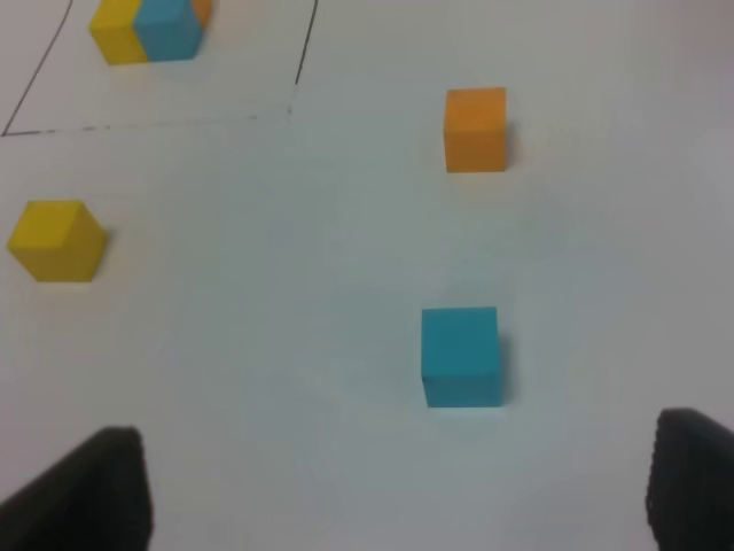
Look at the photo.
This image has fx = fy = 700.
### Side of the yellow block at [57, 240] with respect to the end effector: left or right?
left

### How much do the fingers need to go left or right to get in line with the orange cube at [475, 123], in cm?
7.8 to the right

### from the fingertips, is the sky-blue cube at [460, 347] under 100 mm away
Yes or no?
no

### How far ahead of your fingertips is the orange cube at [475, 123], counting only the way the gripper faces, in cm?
36.0

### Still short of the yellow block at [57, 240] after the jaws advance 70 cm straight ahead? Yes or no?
no

